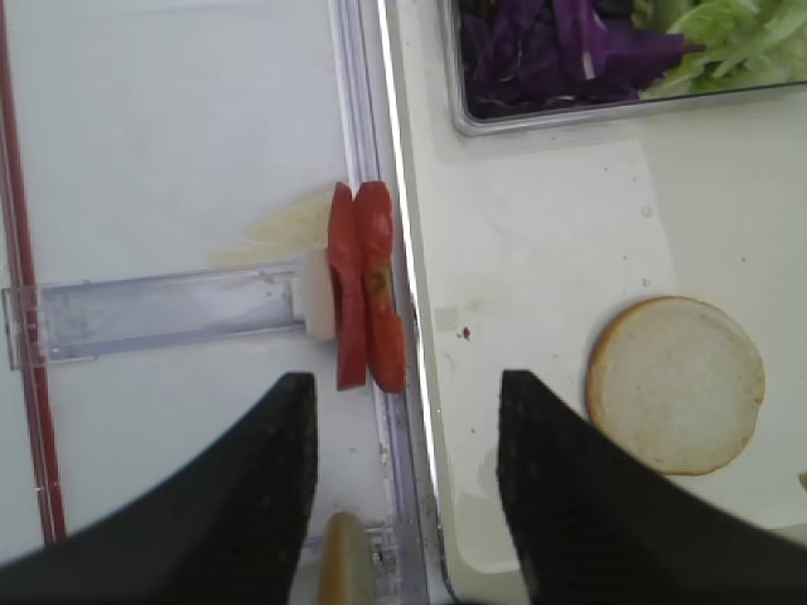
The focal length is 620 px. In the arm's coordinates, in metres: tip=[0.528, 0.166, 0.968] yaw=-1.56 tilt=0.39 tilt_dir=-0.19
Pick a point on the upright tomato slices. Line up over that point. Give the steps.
Upright tomato slices: pixel (370, 288)
Where the gripper would land: (379, 345)
Error right in the image ≈ -0.004 m
Error up in the image ≈ 0.024 m
Image right, in the arm's axes = (cos(yaw), sin(yaw)) = (cos(-1.56), sin(-1.56)) = (0.011, -1.000)
Image up, in the arm's axes = (-sin(yaw), cos(yaw)) = (1.000, 0.011)
Move = error right × image right + error up × image up = -0.004 × (0.011, -1.000) + 0.024 × (1.000, 0.011) = (0.024, 0.004) m
New position = tip + move = (0.528, 0.166) + (0.024, 0.004) = (0.552, 0.170) m
Distance to move = √(0.024² + 0.004²) = 0.024 m
Lined up before the move (within 0.02 m)? 0.024 ≥ 0.02, so no
